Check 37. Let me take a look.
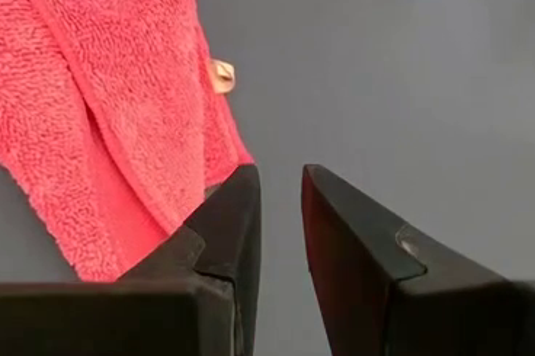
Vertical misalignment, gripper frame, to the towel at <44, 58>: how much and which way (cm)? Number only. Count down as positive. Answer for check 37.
-0.4

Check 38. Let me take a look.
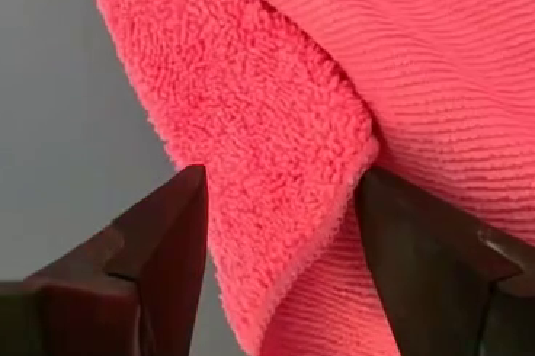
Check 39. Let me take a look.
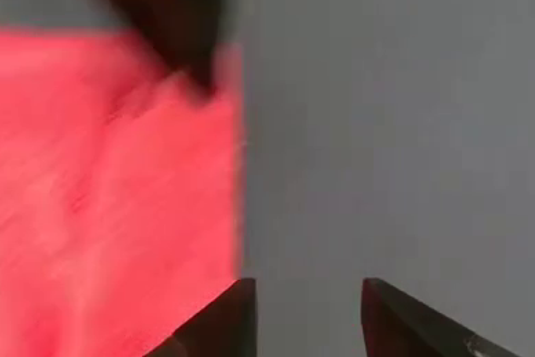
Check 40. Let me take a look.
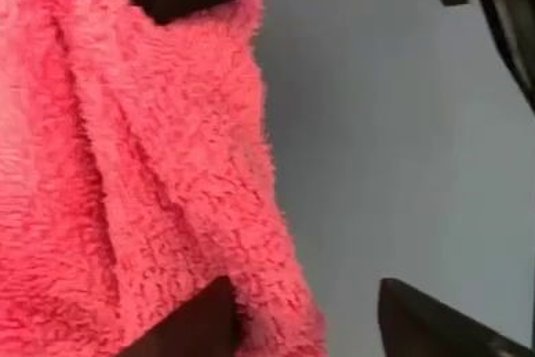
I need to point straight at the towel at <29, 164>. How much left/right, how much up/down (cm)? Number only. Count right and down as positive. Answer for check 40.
-7.0, -3.1

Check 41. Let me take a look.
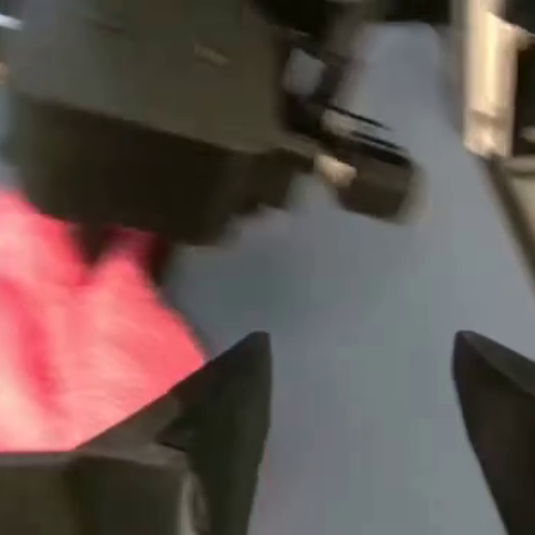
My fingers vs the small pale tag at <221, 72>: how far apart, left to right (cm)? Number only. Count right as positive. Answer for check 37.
-2.0

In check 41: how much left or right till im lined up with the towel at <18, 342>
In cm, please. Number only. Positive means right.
-13.3

